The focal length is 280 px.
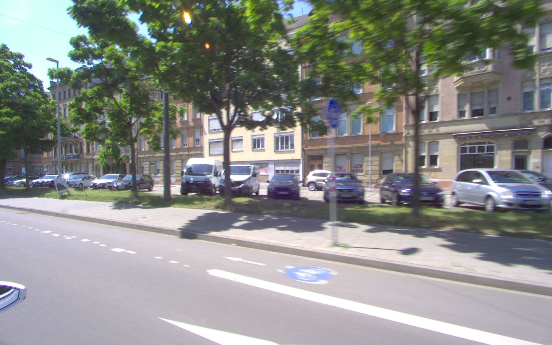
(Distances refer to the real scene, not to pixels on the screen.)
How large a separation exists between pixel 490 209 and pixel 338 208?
5169 millimetres

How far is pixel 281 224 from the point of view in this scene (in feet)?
26.7

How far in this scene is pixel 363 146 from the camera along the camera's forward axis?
82.5ft

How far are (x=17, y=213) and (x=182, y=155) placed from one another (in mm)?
24799

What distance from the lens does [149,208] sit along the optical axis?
485 inches

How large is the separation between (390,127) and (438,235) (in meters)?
19.6

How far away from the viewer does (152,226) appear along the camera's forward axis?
8.59 metres

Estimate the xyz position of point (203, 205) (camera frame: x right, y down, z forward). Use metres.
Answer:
(-3.07, 1.12, 11.98)

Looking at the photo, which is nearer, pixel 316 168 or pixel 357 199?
pixel 357 199

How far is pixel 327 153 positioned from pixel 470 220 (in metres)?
19.4

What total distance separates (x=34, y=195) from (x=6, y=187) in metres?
11.8

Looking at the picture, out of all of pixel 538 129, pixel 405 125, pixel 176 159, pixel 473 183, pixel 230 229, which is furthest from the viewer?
pixel 176 159

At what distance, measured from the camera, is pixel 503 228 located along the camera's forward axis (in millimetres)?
6972

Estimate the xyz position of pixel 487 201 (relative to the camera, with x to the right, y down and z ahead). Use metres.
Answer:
(7.61, 0.81, 10.18)

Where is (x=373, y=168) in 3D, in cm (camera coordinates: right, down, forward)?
(852, -80, 2479)

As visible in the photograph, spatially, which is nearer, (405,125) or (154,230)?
(154,230)

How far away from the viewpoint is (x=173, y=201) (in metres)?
13.8

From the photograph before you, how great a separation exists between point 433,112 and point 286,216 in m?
19.3

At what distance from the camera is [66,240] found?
7201 millimetres

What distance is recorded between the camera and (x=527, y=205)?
29.5 feet

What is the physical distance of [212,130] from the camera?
1387 inches

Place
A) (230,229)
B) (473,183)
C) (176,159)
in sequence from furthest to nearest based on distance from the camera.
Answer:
(176,159) → (473,183) → (230,229)
